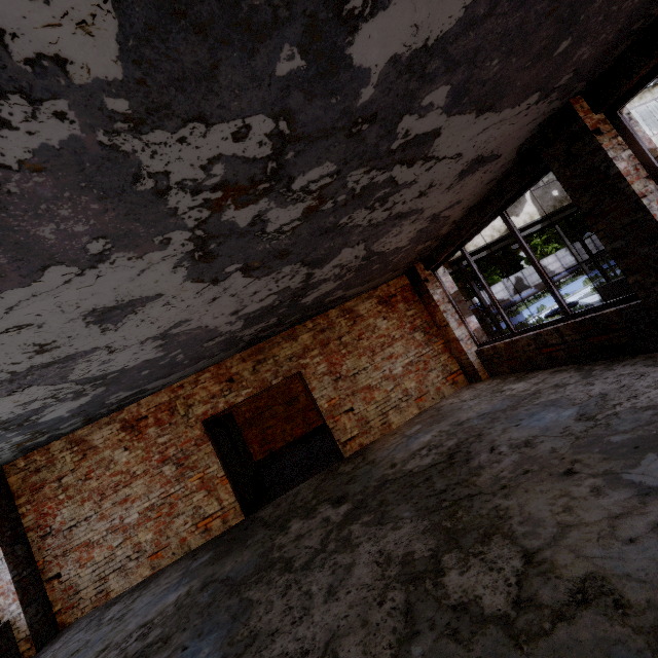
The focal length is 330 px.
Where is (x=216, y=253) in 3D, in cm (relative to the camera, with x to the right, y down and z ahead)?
(-105, -71, 308)

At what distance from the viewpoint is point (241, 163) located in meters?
2.19

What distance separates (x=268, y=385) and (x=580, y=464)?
5.85 m

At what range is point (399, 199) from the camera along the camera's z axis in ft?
13.2

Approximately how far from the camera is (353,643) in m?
2.28

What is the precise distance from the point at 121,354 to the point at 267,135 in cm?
347

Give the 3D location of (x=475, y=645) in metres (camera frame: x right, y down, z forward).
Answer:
(0.82, 1.76, 1.83)

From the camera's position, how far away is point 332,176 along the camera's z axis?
2.85 meters

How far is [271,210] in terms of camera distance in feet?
9.43

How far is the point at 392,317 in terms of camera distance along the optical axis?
8336mm

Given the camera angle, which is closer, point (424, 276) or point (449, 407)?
point (449, 407)

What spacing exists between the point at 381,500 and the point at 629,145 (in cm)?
510

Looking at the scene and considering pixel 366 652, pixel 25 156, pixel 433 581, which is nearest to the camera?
pixel 25 156

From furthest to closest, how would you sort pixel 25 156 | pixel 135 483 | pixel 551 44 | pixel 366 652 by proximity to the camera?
pixel 135 483 > pixel 551 44 > pixel 366 652 > pixel 25 156

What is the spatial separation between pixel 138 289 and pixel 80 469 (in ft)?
19.1

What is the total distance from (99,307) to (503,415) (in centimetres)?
528

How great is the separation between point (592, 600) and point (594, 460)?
1457 mm

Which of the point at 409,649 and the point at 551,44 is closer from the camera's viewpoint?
the point at 409,649

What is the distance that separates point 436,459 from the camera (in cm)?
465

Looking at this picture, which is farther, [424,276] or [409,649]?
[424,276]

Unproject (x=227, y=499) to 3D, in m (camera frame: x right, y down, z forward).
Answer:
(-2.11, 3.55, 6.86)

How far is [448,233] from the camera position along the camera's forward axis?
681 centimetres

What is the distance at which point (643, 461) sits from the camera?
253cm
